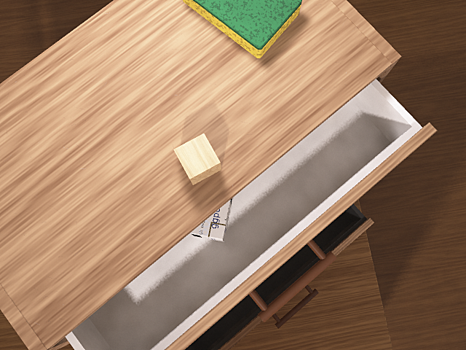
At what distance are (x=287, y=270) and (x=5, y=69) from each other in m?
1.46

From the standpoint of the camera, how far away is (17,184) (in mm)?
461

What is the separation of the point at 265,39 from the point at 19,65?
64.42 inches

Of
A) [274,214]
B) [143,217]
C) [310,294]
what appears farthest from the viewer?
[310,294]

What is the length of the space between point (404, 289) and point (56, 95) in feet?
4.86

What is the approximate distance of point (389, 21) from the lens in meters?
1.83

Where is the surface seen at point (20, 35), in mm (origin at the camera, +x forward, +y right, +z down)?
(1836, -851, -557)

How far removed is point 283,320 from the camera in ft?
2.87

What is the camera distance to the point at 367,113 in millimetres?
567

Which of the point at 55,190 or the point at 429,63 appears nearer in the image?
the point at 55,190

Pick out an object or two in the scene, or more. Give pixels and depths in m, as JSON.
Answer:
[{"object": "cube", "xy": [198, 159], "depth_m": 0.431}]

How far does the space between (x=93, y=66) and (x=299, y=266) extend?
0.61 m

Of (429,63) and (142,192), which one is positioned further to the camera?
(429,63)

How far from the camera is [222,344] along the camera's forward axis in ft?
2.78

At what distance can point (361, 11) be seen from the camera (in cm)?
184.2

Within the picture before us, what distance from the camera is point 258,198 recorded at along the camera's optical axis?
55.6 cm

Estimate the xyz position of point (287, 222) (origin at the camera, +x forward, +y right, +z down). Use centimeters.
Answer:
(55.0, 6.5, 5.6)

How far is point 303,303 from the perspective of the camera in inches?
34.68
